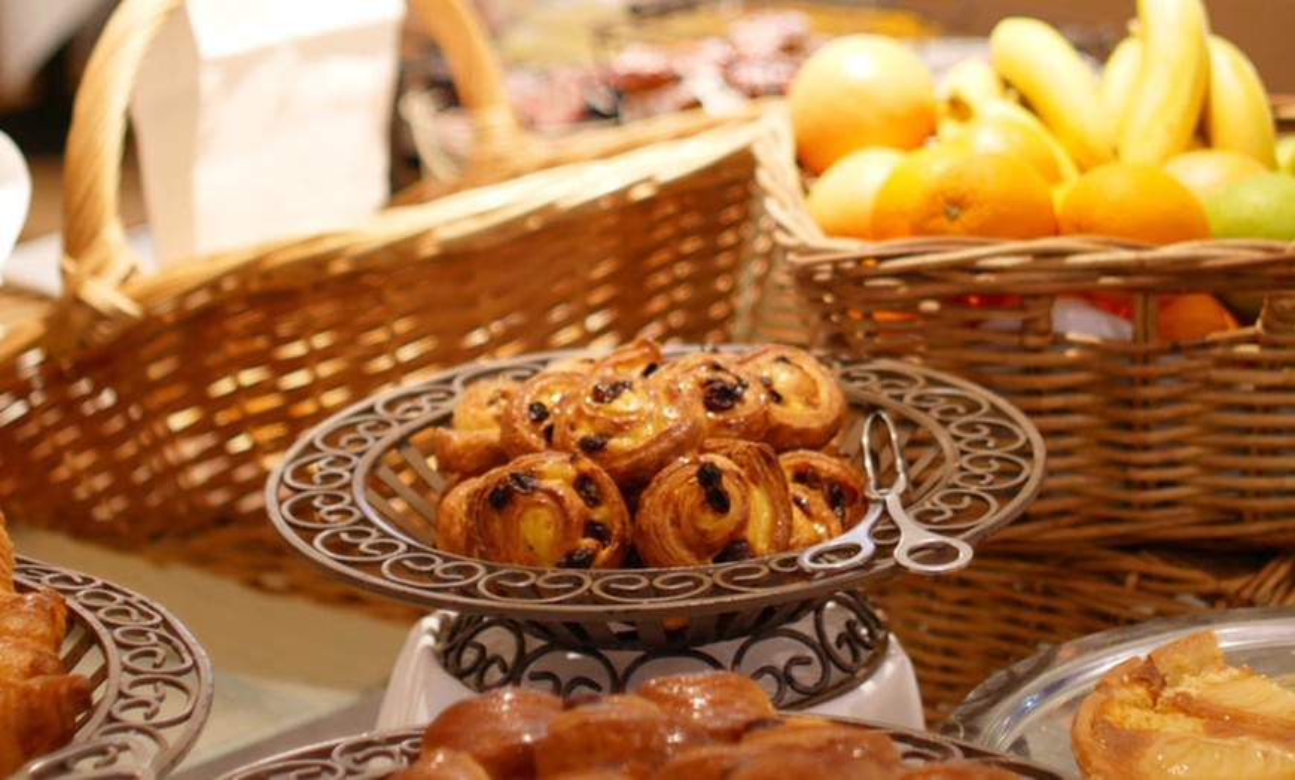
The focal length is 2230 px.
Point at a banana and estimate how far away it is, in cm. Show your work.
Location: (1054, 85)
Endpoints: (1005, 18), (1108, 160)
Size in pixels = √((1108 - 1005)² + (160 - 18)²) = 175 px
Physical size ≈ 10.2 cm
Depth = focal length × physical size / size in pixels = 2230 × 10.2 / 175 = 130.0 cm
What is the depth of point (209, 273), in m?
1.168
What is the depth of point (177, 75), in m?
1.368
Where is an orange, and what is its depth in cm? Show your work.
Location: (965, 198)
Endpoints: (877, 198), (1051, 198)
Size in pixels = 1051 - 877 = 174 px
Physical size ≈ 8.2 cm
Depth = focal length × physical size / size in pixels = 2230 × 8.2 / 174 = 105.1 cm
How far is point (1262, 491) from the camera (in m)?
1.034
